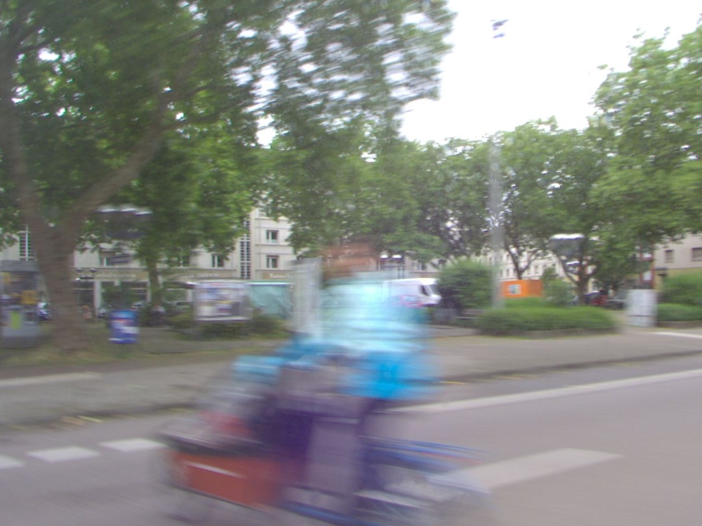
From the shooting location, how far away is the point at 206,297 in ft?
51.3

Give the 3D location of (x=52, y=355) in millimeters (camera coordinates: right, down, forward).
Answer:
(-7938, 2425, 15630)

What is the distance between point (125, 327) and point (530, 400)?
11072 millimetres

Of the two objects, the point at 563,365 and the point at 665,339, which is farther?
the point at 665,339

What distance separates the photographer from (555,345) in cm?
1624

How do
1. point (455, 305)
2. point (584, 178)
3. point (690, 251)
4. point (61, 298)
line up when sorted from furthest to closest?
point (690, 251), point (584, 178), point (455, 305), point (61, 298)

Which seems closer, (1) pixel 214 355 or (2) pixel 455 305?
(1) pixel 214 355

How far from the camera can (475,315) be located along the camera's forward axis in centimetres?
2512

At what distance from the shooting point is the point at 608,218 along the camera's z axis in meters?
50.4

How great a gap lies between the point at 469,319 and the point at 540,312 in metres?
5.23

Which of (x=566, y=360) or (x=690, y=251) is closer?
(x=566, y=360)

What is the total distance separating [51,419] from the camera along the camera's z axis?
804cm

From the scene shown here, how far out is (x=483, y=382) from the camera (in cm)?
1110

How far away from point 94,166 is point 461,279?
16605 millimetres

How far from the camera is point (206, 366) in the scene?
12.8 meters

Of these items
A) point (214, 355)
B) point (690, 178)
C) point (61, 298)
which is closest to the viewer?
point (214, 355)

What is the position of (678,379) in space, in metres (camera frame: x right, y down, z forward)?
(6.44, 2.19, 10.39)

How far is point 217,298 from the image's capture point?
1578cm

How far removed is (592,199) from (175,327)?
117ft

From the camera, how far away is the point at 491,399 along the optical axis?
887 centimetres

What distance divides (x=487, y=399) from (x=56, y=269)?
12.8 m

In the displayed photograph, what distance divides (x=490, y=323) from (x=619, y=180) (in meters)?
27.9

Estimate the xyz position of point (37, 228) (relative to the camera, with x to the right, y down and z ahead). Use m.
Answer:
(-8.51, -0.87, 16.18)
